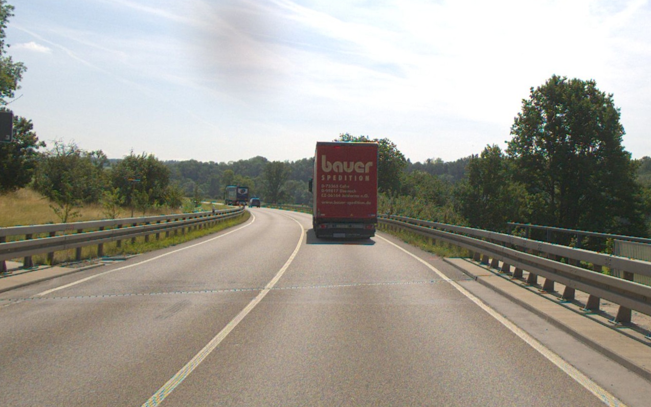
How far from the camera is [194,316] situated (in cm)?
1144

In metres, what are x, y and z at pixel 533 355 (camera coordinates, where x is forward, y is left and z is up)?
(8.43, -2.16, -1.50)

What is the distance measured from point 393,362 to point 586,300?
5899 mm

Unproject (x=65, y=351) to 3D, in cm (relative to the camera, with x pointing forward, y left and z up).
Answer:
(885, 271, -147)

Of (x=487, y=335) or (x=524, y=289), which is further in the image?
(x=524, y=289)

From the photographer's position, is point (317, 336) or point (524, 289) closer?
point (317, 336)

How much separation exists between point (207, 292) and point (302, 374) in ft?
24.0

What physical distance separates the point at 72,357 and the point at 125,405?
231cm

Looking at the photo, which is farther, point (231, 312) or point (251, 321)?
point (231, 312)

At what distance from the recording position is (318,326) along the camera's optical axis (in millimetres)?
10468

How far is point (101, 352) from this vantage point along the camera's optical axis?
869 cm

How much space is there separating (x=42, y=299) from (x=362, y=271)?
7.51 meters

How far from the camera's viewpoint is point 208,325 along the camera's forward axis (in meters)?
10.5

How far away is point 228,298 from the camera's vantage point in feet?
45.0

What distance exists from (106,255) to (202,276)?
6.55 m

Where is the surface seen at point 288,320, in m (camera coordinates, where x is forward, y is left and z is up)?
(10.99, 0.49, -1.48)

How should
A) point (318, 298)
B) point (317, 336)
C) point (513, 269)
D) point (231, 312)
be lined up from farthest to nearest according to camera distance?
point (513, 269) → point (318, 298) → point (231, 312) → point (317, 336)

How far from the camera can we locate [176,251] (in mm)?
25721

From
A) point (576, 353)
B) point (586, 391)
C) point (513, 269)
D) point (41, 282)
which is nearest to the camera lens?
point (586, 391)

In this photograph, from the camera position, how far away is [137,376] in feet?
24.4

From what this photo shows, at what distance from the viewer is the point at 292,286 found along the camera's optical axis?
1563 centimetres

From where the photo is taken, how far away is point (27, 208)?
246ft

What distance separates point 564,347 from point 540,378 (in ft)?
5.52
